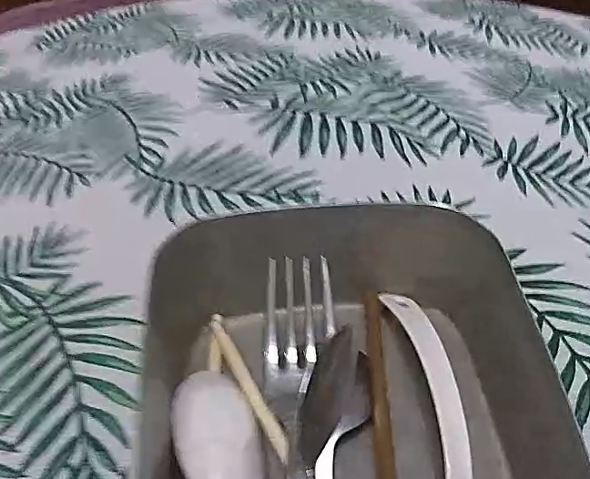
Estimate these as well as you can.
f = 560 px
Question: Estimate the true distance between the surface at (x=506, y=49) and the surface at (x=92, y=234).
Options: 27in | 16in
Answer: 16in

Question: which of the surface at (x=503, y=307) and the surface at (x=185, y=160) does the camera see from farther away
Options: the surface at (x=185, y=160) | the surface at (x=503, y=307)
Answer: the surface at (x=185, y=160)

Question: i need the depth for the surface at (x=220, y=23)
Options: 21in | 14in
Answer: 21in

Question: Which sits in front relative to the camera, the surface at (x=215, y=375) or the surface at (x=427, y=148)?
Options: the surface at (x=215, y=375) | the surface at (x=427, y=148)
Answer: the surface at (x=215, y=375)

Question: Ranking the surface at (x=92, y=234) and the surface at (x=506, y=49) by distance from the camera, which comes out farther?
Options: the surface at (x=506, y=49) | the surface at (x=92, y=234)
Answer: the surface at (x=506, y=49)

